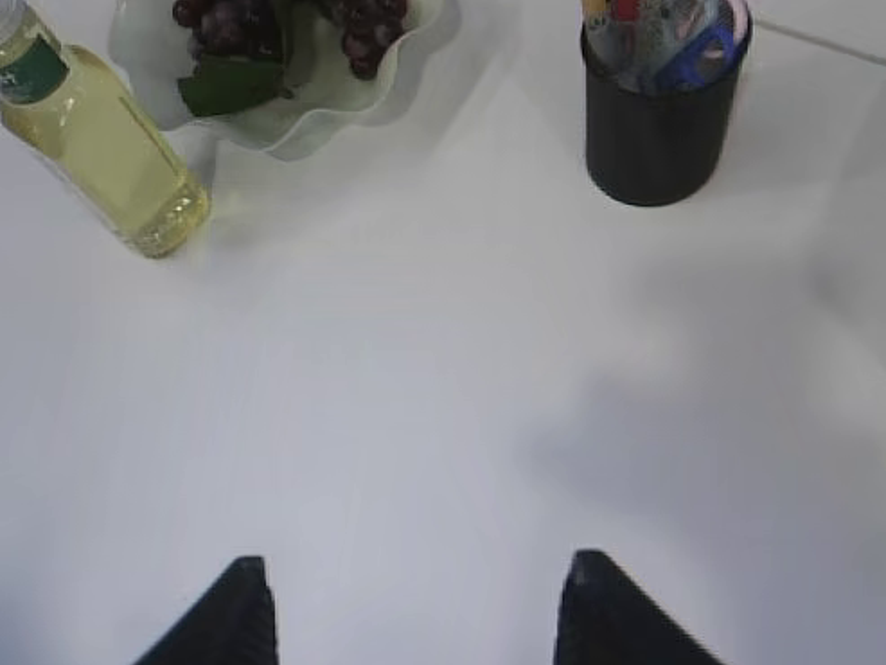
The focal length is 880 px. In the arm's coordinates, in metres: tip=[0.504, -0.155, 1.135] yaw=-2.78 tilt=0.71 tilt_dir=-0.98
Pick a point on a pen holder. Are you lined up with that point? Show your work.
Pen holder: at (655, 148)
Going straight down, the gripper lands at: (533, 616)
Offset right in the picture ≈ 0.077 m
Offset up in the picture ≈ 0.239 m
Picture right, in the arm's axes = (cos(yaw), sin(yaw)) = (cos(-2.78), sin(-2.78)) = (-0.935, -0.354)
Picture up, in the arm's axes = (-sin(yaw), cos(yaw)) = (0.354, -0.935)
Move = offset right × picture right + offset up × picture up = 0.077 × (-0.935, -0.354) + 0.239 × (0.354, -0.935) = (0.013, -0.251) m
Target = tip + move = (0.504, -0.155) + (0.013, -0.251) = (0.517, -0.406) m
Distance to move = √(0.013² + (-0.251)²) = 0.251 m
Lined up (within 0.02 m)? 0.251 ≥ 0.02, so no
